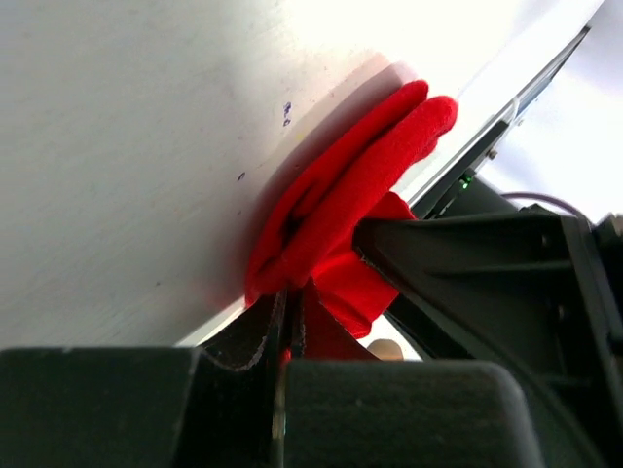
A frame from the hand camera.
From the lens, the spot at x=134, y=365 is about 3.3 cm away.
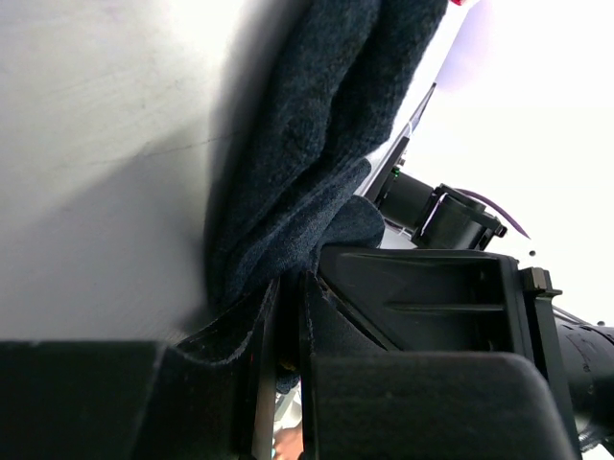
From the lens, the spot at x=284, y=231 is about 12.0 cm away.
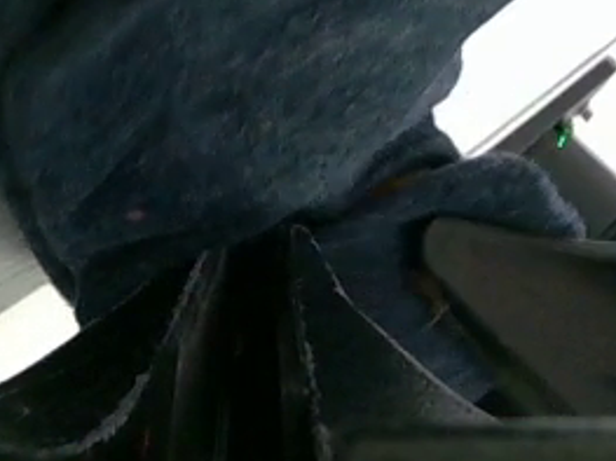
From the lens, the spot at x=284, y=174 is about 11.7 cm away.
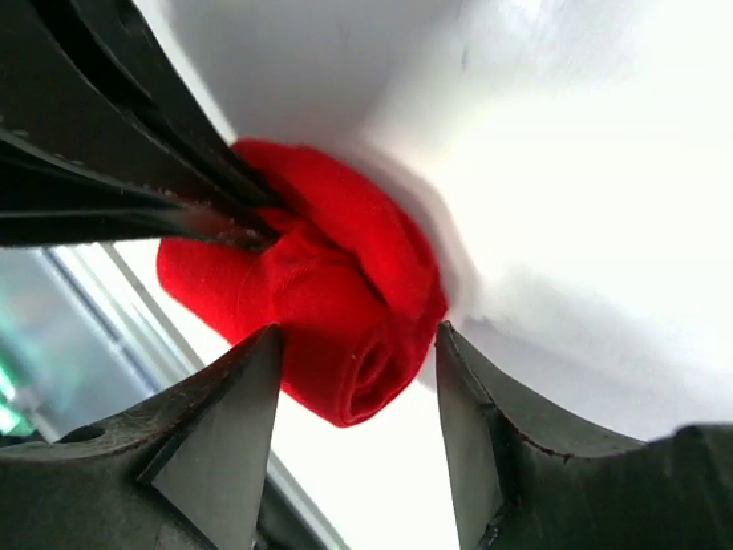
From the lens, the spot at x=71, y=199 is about 12.6 cm away.
